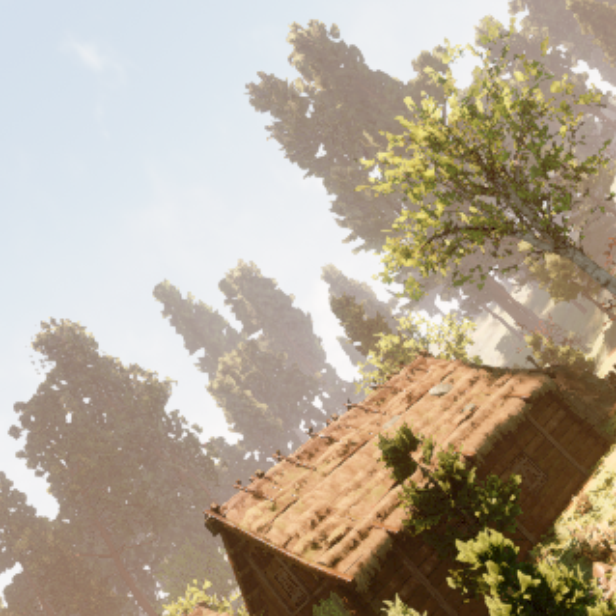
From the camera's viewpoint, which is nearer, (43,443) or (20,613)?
(20,613)

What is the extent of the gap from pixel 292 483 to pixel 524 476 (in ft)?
26.4

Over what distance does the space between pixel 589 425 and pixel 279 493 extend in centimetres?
1204

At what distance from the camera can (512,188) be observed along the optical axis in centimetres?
2616

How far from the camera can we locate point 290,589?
2064 cm

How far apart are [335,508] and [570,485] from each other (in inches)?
339

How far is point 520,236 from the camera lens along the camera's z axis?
27713 millimetres

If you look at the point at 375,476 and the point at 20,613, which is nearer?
the point at 375,476

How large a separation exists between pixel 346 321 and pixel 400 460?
46.7 m

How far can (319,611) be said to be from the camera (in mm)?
18698

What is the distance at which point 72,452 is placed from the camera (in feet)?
248

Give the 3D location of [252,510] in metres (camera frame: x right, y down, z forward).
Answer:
(-1.78, 6.72, 20.62)

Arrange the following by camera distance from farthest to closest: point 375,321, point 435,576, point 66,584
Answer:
point 66,584 → point 375,321 → point 435,576

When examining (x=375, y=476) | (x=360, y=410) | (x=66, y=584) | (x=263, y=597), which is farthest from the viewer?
(x=66, y=584)

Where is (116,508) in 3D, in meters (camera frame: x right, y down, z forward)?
(-22.80, 24.25, 76.02)

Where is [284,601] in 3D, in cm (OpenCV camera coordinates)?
(-72, 994, 2106)

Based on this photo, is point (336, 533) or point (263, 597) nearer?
point (336, 533)

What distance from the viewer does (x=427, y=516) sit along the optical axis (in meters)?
17.1

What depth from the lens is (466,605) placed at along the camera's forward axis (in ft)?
57.8

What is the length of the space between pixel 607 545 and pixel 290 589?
1007 cm

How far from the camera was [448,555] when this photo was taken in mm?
18469

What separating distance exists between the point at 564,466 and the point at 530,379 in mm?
3626

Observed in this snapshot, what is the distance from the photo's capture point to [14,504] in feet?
244
